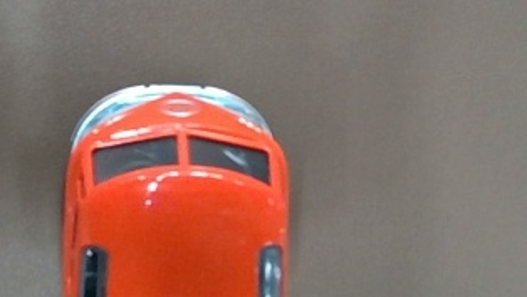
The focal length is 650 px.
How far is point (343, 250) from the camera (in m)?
0.185
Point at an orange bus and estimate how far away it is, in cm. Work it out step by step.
Location: (177, 170)
Opposite edges: (64, 291), (284, 291)
Size in the image = 284 - 64 = 220 px
Actual size ≈ 4.5 cm
Distance = focal length · actual size / size in the image = 650 · 4.5 / 220 = 13.3 cm
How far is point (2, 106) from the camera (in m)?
0.169
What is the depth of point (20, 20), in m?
0.167
